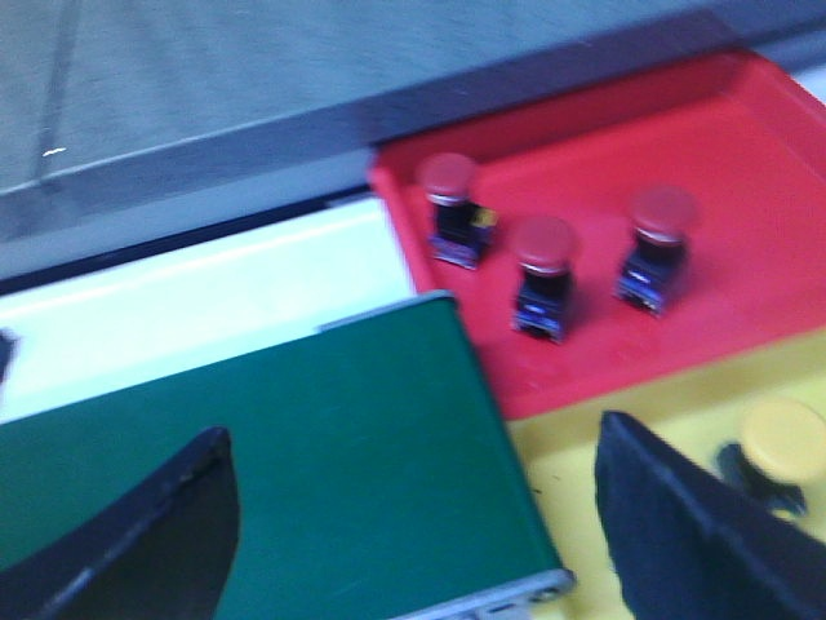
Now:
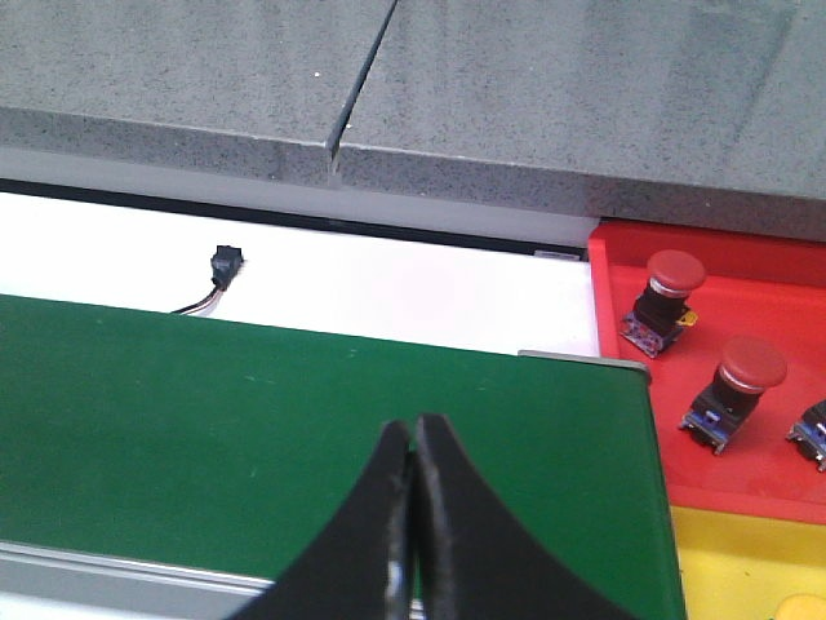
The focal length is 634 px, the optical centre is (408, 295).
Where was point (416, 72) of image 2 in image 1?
[113, 62]
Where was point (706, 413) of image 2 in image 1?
[530, 309]
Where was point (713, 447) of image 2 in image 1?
[551, 338]
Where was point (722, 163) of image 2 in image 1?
[457, 42]
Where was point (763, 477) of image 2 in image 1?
[605, 343]
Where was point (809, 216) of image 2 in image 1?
[560, 64]
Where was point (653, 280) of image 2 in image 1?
[431, 195]
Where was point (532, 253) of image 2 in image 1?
[323, 207]
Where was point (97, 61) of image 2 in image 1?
out of view
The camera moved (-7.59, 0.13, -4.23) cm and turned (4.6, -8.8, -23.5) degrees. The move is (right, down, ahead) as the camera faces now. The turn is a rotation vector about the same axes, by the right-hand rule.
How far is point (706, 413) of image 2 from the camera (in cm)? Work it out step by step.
In image 1: (530, 309)
Lens distortion: small
With the camera's turn undone = (530, 309) rotated by (-4.6, 8.8, 23.5) degrees = (606, 431)
Disparity in x = 606 − 706 = -100 px
Pixels from centre = 606 − 408 = 198 px
Depth = (focal length × move right − pixels from centre × move ahead) ÷ disparity = (634 × (-7.59) − 198 × (-4.23)) ÷ (-100) = (-4812.06 − (-837.54)) ÷ (-100) = -3974.52 ÷ (-100) = 39.7 cm
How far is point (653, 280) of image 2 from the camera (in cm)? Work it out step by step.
In image 1: (431, 195)
Lens distortion: small
With the camera's turn undone = (431, 195) rotated by (-4.6, 8.8, 23.5) degrees = (555, 281)
Disparity in x = 555 − 653 = -98 px
Pixels from centre = 555 − 408 = 147 px
Depth = (focal length × move right − pixels from centre × move ahead) ÷ disparity = (634 × (-7.59) − 147 × (-4.23)) ÷ (-98) = (-4812.06 − (-621.81)) ÷ (-98) = -4190.25 ÷ (-98) = 42.8 cm
